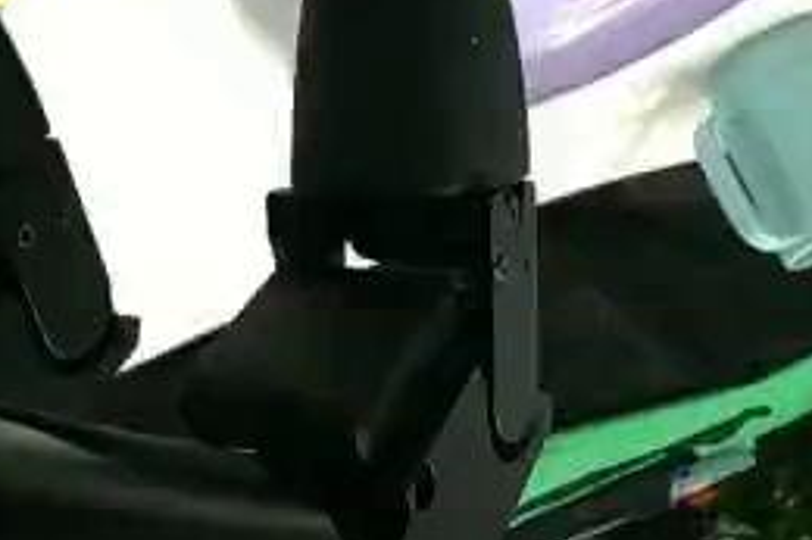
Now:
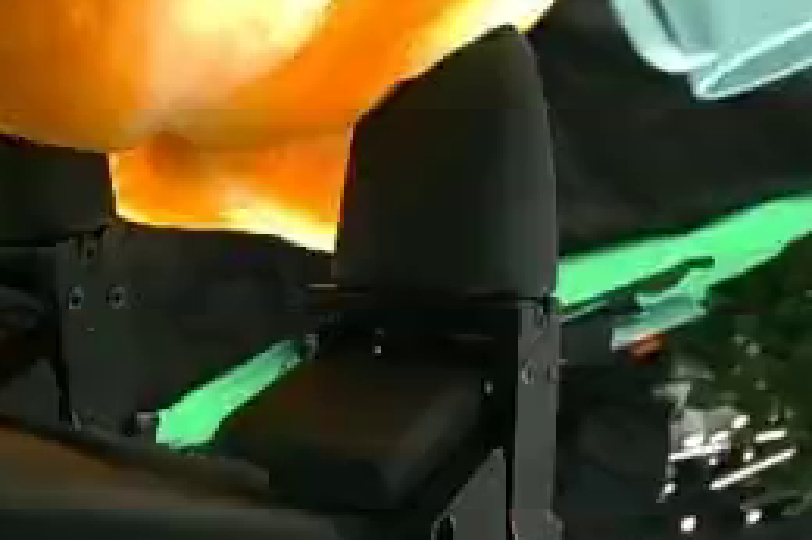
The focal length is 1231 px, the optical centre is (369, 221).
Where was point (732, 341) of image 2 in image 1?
[772, 496]
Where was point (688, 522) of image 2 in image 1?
out of view
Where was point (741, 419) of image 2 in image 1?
out of view
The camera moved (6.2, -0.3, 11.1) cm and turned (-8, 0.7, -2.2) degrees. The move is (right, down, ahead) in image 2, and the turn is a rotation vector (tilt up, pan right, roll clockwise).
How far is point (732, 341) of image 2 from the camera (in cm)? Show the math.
In image 1: (772, 496)
Lens distortion: small
Without the rotation = (772, 496) rotated by (8, -0.7, 2.2) degrees = (740, 334)
Parallax in x = 740 - 732 = 8 px, too small to triangulate
Depth by eye ≈ 446.5 cm
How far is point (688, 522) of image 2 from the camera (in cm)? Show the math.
In image 1: out of view, so can't triangulate
Depth by eye ≈ 480.7 cm
